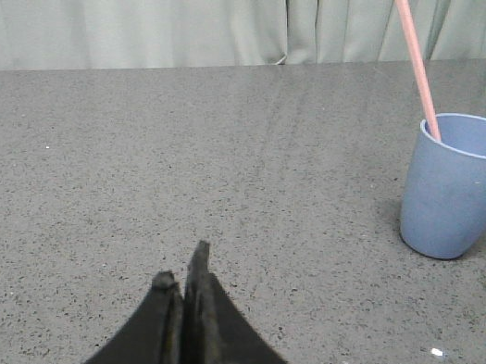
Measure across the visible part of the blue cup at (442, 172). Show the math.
Real size: about 12.0 cm
Edges: (442, 113), (442, 258)
Size in the image = 258 - 113 = 145 px
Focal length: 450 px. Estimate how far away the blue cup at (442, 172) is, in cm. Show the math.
Distance = focal length * real size / size in the image = 450 * 12.0 / 145 = 37.2 cm
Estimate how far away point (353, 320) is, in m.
0.332
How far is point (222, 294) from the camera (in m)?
0.104
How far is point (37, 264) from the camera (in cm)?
37.5
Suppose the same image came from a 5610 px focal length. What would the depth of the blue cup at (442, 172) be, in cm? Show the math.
Distance = focal length * real size / size in the image = 5610 * 12.0 / 145 = 464.3 cm
